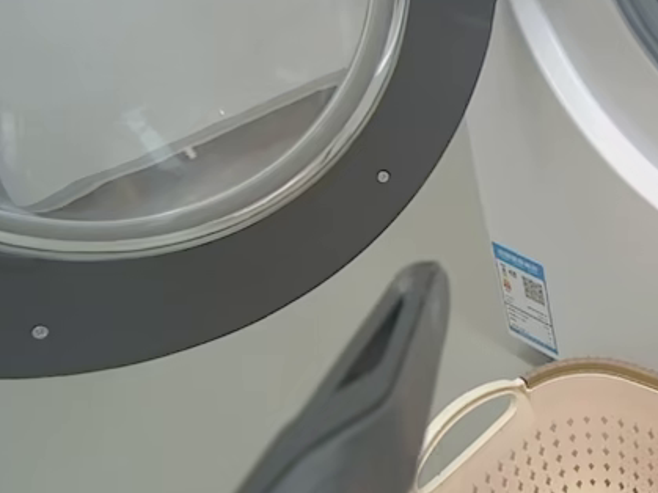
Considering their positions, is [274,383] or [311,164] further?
[274,383]

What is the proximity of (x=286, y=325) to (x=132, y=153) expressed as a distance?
1.550 ft

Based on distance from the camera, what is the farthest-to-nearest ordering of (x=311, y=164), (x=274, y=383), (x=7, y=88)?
(x=274, y=383) → (x=311, y=164) → (x=7, y=88)

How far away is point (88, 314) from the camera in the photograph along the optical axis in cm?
43.5

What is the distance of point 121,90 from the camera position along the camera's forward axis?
0.377m

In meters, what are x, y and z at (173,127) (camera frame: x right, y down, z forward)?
(-0.069, -0.056, 0.394)

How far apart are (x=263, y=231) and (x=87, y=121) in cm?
10.8

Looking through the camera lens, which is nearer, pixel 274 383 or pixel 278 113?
pixel 278 113

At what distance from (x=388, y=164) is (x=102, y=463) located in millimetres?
435

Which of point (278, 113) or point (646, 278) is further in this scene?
point (646, 278)

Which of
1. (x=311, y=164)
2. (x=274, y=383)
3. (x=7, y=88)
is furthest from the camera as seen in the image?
(x=274, y=383)

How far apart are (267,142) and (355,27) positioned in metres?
0.075

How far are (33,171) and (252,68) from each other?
0.340 feet

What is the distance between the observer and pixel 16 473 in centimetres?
77.8

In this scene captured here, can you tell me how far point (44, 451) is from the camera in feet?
2.593

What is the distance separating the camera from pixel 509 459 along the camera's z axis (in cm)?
50.4

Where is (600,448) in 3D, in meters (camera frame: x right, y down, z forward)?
(0.184, 0.143, 0.516)

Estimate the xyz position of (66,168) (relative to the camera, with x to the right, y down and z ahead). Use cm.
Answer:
(-11.2, -3.5, 38.8)

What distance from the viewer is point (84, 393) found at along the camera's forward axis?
2.766 feet

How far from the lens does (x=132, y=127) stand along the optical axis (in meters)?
0.387

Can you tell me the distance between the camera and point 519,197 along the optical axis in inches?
22.70

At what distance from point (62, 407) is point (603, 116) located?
599 millimetres

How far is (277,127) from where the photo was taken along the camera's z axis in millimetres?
418
